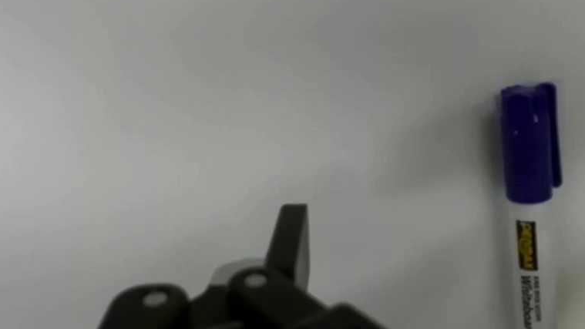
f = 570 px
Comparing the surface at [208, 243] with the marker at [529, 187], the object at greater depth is the surface at [208, 243].
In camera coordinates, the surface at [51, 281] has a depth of 218 mm.
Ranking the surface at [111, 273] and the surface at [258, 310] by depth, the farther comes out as the surface at [111, 273].
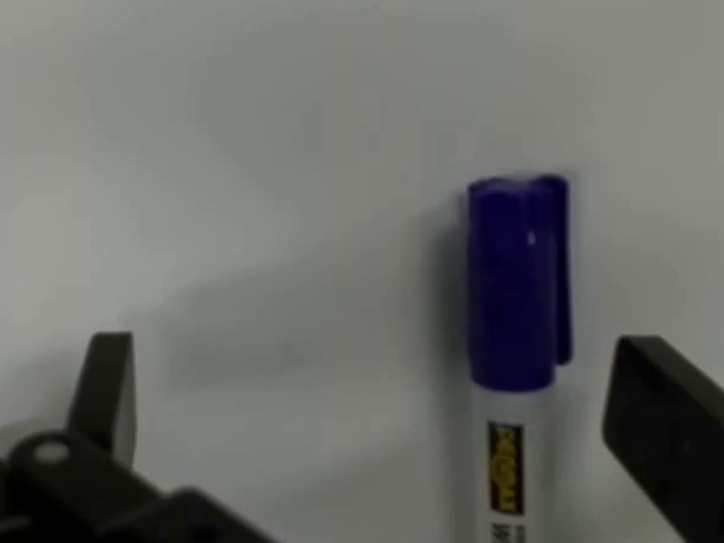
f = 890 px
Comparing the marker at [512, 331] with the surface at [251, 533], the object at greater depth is the marker at [512, 331].
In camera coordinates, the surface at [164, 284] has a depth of 165 mm.
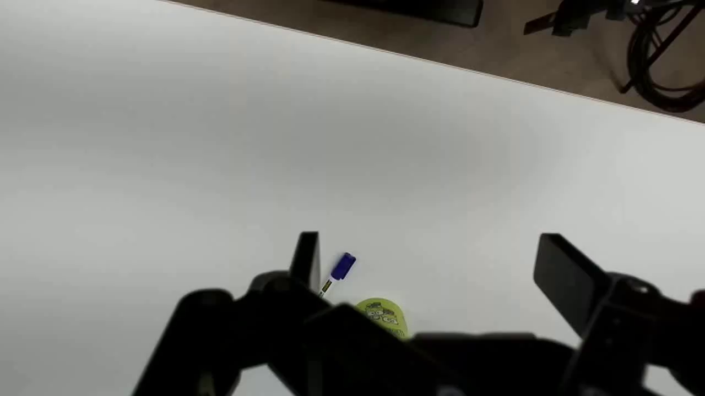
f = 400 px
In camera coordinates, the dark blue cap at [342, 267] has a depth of 549 mm.
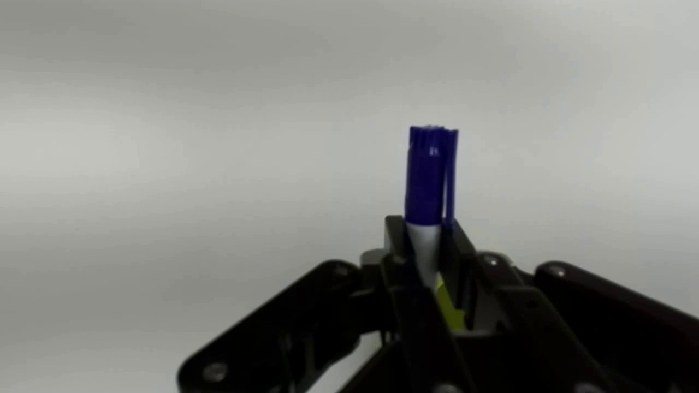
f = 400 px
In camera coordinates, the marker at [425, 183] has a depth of 152 mm.
